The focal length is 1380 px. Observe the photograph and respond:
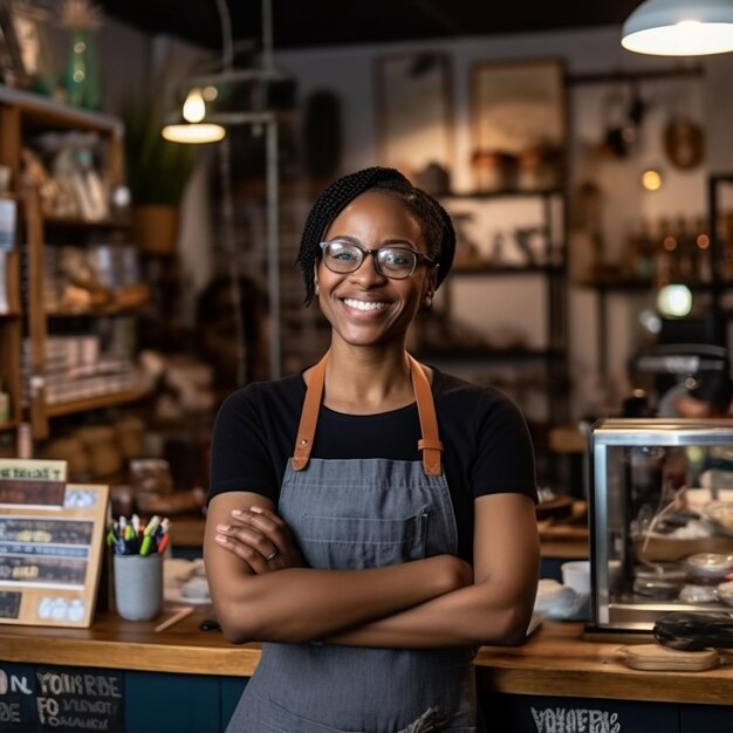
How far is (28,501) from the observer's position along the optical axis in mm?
2975

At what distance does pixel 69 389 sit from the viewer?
583 centimetres

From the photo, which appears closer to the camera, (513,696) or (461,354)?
(513,696)

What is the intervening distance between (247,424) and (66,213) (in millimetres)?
3849

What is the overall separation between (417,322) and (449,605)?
266 inches

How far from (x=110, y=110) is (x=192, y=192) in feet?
4.27

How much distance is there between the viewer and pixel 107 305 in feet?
20.3

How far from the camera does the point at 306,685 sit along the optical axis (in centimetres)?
222

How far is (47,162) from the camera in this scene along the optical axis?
603cm

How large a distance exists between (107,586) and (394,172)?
122cm

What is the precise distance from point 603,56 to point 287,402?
273 inches

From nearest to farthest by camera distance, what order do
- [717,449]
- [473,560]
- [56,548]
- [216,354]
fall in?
[473,560] → [56,548] → [717,449] → [216,354]

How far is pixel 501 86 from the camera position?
8.85 metres

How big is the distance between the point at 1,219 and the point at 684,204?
487 centimetres

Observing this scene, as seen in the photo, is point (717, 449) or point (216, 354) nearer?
point (717, 449)

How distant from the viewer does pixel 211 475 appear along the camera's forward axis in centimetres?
226

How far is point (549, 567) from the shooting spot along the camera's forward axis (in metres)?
3.77

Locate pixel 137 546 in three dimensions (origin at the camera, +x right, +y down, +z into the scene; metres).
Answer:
(-0.48, 0.38, 2.91)

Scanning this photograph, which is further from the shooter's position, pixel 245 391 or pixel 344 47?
pixel 344 47

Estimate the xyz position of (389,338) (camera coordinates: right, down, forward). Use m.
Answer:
(0.04, -0.04, 2.26)

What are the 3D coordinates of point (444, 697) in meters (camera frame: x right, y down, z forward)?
(0.13, 0.53, 2.23)

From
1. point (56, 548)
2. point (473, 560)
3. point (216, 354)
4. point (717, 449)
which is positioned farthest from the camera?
point (216, 354)

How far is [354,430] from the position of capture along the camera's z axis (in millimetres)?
2260
